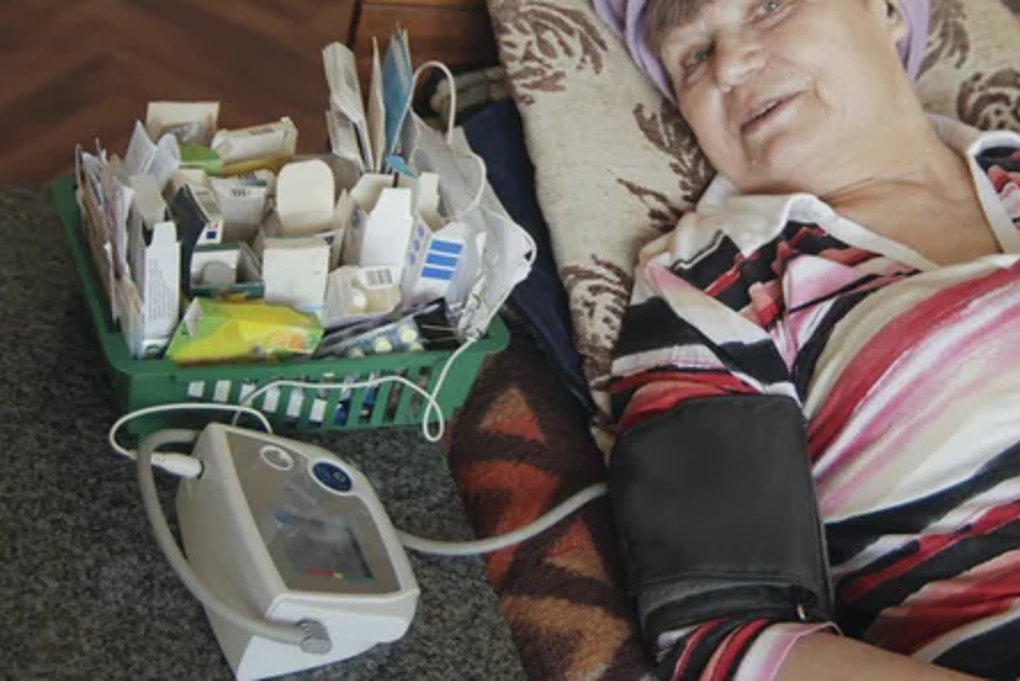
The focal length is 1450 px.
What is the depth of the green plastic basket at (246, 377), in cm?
114.5
